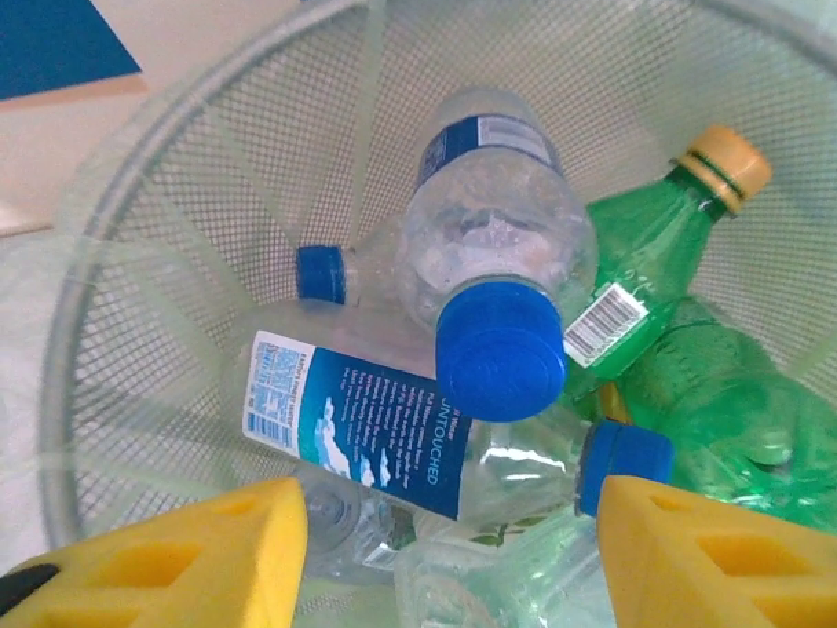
Viewing the camera frame through a mirror by mistake, on which side of the gripper would the green bottle at (x=653, y=227) seem to be, right or left?
Answer: Left
Suppose a fan blew on the green bottle at (x=653, y=227) from the side that faces the centre of the picture. Which way would it get pushed, left or right?
Answer: Right
